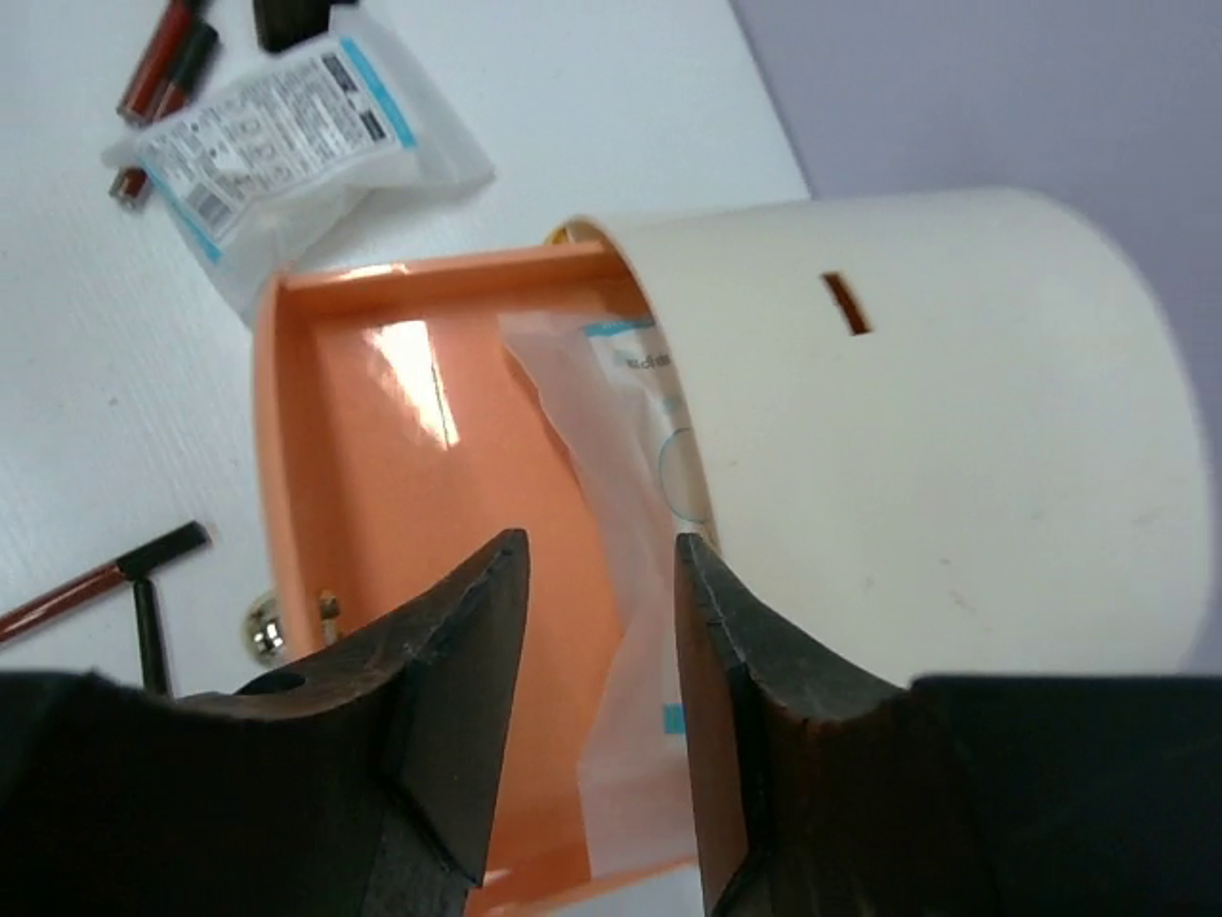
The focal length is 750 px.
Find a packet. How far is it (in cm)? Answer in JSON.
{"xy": [273, 157], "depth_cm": 35.3}
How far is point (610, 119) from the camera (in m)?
0.45
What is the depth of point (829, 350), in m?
0.20
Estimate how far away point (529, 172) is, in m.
0.43
